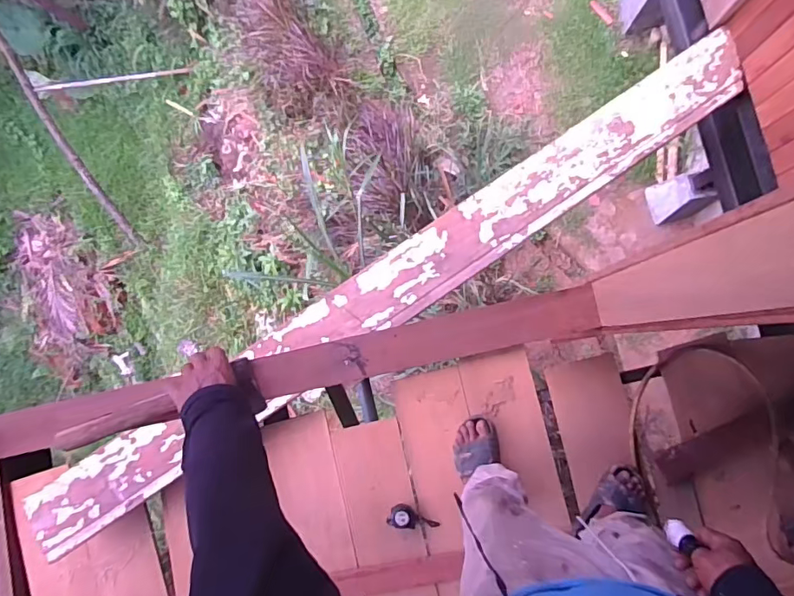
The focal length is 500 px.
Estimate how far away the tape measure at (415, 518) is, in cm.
138.2
